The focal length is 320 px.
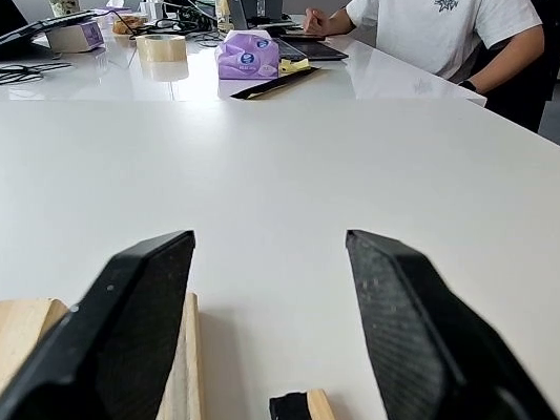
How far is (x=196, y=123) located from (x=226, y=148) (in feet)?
0.300

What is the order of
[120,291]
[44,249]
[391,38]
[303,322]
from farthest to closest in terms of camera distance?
[391,38]
[44,249]
[303,322]
[120,291]

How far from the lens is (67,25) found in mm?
764

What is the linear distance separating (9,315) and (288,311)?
0.441 ft

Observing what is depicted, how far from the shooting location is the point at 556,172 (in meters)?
0.311

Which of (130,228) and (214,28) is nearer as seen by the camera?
(130,228)

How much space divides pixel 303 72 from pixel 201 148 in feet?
1.228

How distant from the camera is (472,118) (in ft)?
1.457

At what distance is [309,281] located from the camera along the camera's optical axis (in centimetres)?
19.3

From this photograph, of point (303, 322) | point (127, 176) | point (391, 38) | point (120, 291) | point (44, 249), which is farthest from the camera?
point (391, 38)

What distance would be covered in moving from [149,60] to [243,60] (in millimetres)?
270

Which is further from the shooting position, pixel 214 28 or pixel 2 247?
pixel 214 28

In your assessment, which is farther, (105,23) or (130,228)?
(105,23)

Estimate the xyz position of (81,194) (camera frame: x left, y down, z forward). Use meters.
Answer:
(0.169, -0.013, 0.275)

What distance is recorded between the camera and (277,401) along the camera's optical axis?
0.411 feet

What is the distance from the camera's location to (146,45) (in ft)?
2.362

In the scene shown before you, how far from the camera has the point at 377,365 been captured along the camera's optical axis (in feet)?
0.257

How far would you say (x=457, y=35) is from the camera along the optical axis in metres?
0.864

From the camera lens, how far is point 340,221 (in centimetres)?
24.6

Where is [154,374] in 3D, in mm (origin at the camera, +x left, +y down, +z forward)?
(29, 38, 73)

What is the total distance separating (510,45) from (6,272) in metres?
1.096

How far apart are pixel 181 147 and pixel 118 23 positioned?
90.4 cm

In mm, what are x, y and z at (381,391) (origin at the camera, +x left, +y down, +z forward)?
(-25, 44, 76)
